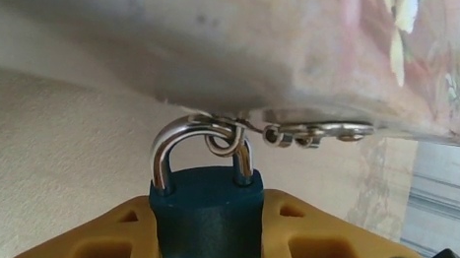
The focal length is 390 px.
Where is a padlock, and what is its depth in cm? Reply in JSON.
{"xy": [207, 208], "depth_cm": 7.8}
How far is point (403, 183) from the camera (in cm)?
46.4
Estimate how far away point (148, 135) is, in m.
0.151
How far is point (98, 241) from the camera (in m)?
0.071
